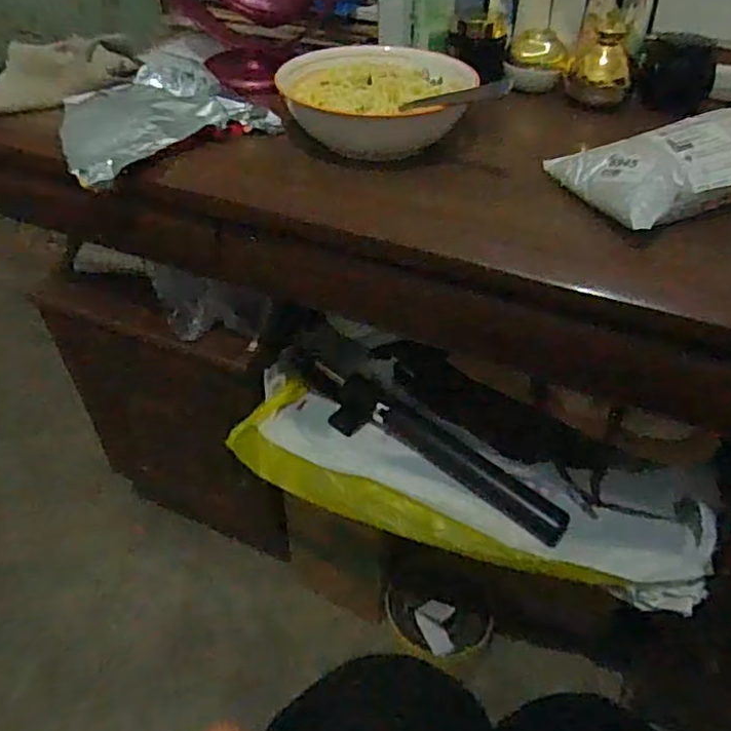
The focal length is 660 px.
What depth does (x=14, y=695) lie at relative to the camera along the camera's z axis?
3.096ft

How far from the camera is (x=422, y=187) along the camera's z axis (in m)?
0.570

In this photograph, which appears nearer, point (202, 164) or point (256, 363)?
point (202, 164)

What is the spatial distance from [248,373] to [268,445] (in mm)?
80

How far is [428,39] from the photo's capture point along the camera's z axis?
0.692 metres

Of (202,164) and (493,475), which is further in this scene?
(493,475)

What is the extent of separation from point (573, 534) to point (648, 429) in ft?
0.410

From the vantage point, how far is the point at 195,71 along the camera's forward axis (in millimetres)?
649

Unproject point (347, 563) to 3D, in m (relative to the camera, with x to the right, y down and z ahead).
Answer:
(-0.024, 0.272, 0.968)

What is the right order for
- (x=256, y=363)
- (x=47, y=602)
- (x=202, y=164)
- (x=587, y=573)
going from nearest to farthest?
1. (x=202, y=164)
2. (x=587, y=573)
3. (x=256, y=363)
4. (x=47, y=602)

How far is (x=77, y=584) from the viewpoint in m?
1.013

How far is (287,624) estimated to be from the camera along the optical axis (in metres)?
0.965

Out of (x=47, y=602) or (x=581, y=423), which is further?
(x=47, y=602)

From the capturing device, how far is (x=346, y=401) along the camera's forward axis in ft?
2.489

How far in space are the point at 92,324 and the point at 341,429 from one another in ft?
1.162

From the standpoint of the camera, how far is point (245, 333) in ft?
2.317

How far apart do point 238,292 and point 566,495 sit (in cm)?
39.3

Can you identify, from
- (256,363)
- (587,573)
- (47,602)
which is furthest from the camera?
(47,602)

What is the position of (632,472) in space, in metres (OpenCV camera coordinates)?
(0.257, 0.100, 0.646)

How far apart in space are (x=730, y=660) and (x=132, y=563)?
0.805 meters

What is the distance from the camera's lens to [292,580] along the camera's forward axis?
0.981 meters

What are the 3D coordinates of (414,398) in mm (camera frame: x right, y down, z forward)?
(55, 35, 745)

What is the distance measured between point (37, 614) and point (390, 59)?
0.898 metres
